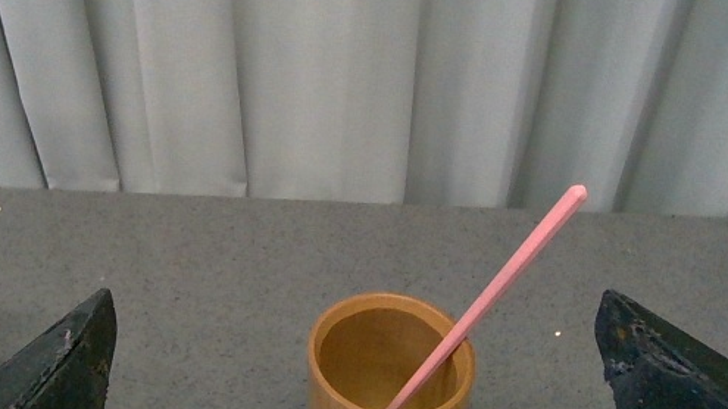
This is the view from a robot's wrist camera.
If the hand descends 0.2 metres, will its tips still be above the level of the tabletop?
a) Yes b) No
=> a)
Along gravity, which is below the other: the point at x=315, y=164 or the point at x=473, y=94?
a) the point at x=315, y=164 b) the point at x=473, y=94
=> a)
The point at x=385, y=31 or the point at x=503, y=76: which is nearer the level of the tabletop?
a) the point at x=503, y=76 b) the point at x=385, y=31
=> a)
